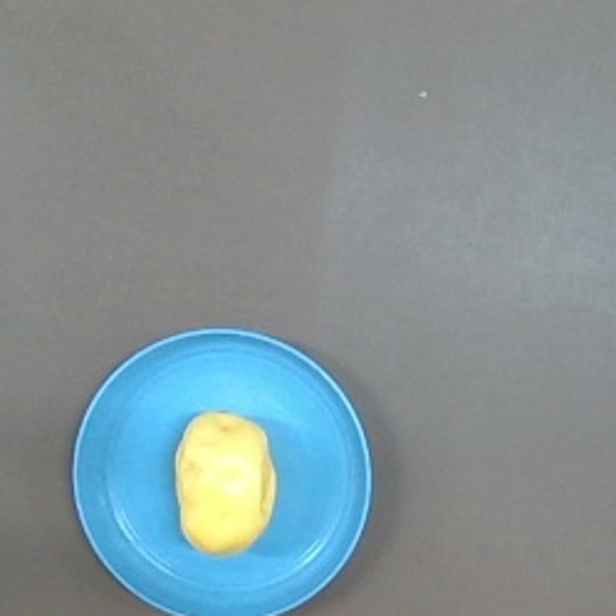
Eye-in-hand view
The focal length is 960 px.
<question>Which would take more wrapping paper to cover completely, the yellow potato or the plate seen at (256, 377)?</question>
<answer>The plate.</answer>
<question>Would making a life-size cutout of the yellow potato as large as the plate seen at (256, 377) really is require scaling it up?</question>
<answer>Yes.</answer>
